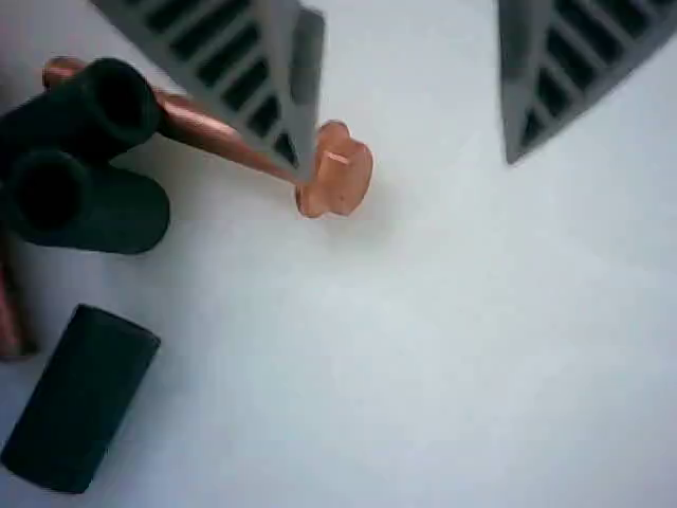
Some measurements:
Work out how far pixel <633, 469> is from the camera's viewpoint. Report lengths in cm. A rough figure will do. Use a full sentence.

Pixel <633, 469> appears at a camera distance of 25 cm.

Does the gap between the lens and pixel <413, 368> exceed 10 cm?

yes

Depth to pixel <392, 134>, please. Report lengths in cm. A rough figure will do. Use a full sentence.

The z-distance from the camera to pixel <392, 134> is 22 cm.

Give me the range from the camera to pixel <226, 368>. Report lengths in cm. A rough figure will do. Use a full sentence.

Along the camera's viewing axis, pixel <226, 368> is 23 cm out.

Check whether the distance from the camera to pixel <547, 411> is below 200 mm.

no

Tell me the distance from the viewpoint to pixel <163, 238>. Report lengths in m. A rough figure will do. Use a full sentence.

From the lens, pixel <163, 238> is about 0.22 m away.

